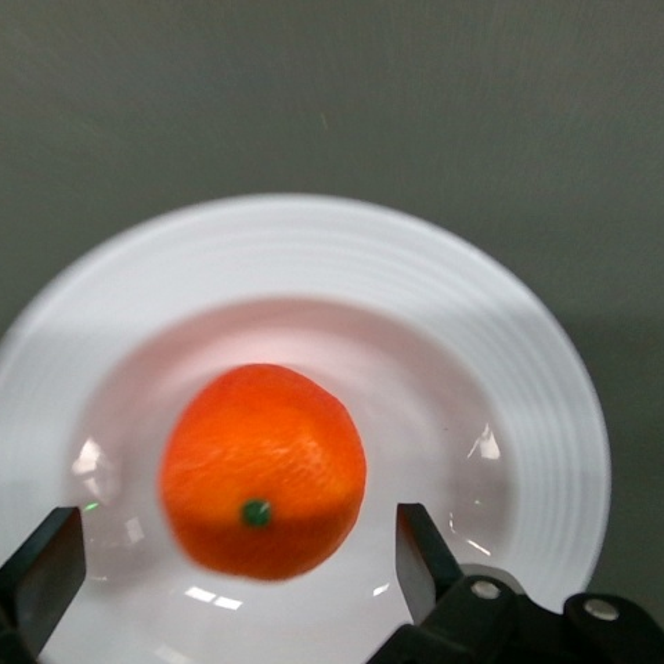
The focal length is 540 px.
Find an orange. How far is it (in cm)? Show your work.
Position in the image: (263, 466)
Endpoints: (235, 574), (293, 371)
Span in the image = √((293 - 235)² + (574 - 371)²) = 211 px
Actual span ≈ 6.4 cm
Distance from the camera = focal length × actual span / span in the image = 540 × 6.4 / 211 = 16.4 cm
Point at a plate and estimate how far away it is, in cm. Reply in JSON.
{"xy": [462, 383], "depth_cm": 19.3}
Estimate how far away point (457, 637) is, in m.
0.086
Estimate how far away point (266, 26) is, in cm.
17.6
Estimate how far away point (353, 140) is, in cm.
18.5
